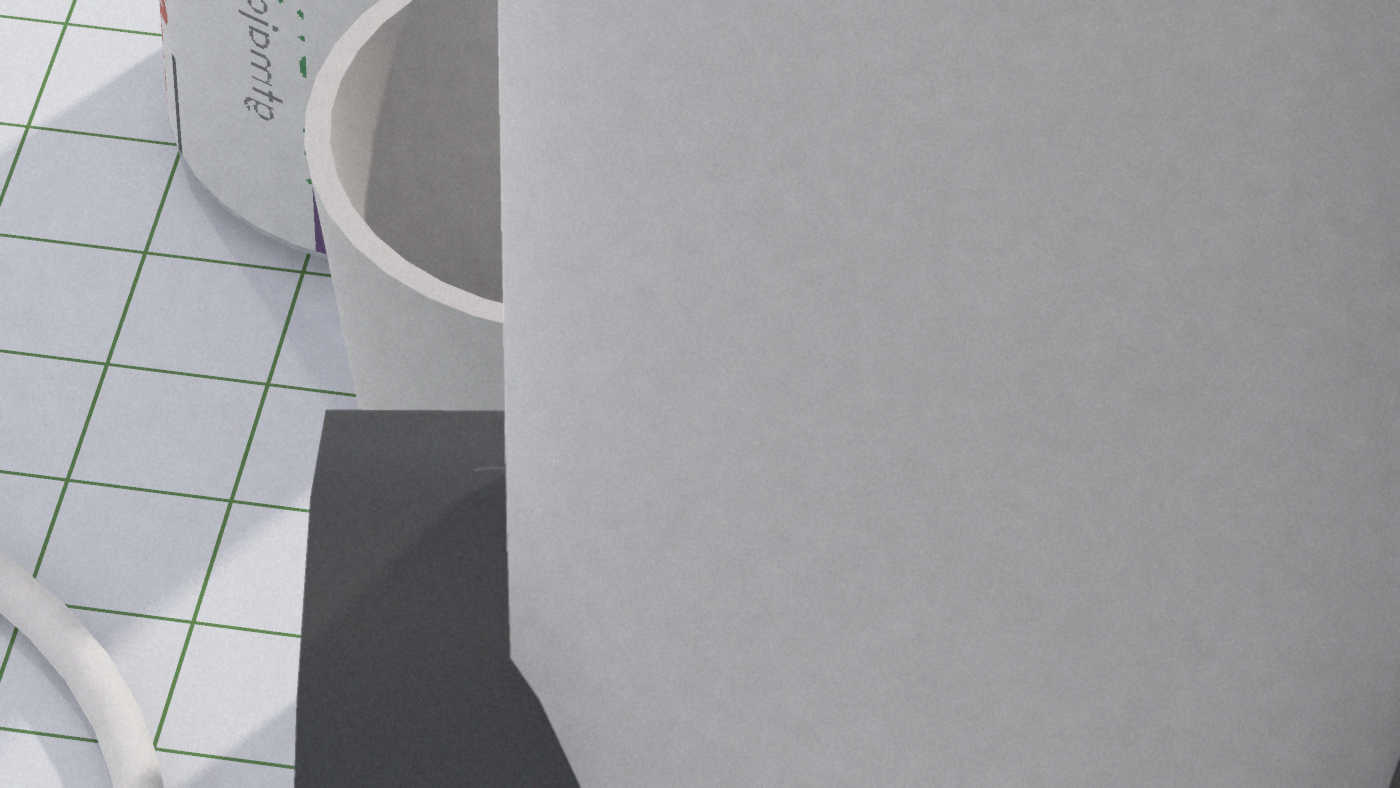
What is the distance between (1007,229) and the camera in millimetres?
450

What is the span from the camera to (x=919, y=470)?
46.7 cm

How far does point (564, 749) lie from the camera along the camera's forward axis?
514 millimetres

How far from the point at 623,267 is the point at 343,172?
236 millimetres

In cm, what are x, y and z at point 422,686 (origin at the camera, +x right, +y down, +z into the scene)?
(-2.4, 2.5, 51.7)

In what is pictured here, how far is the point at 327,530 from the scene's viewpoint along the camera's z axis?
1.740ft

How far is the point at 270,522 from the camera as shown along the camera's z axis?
30.58 inches

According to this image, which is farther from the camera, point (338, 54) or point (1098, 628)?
point (338, 54)

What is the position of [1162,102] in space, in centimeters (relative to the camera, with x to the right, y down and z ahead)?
(3.4, -2.2, 44.4)

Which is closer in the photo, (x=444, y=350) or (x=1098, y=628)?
(x=1098, y=628)

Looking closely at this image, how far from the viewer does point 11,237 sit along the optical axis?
815 mm

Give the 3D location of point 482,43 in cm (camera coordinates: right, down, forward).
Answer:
(-2.6, -4.2, 72.0)

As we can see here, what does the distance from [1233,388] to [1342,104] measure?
0.085 feet

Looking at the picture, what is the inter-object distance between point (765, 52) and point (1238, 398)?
4.9cm

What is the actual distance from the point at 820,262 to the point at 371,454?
99mm

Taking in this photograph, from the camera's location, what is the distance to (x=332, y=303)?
80.6 centimetres

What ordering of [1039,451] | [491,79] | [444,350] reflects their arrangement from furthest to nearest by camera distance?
[491,79], [444,350], [1039,451]

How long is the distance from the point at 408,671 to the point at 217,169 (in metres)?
0.298

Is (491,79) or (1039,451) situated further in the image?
(491,79)

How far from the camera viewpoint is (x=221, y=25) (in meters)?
0.788

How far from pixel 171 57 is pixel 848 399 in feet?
1.175

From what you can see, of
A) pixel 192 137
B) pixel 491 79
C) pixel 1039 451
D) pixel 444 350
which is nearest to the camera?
pixel 1039 451

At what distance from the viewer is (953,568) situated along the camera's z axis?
473mm
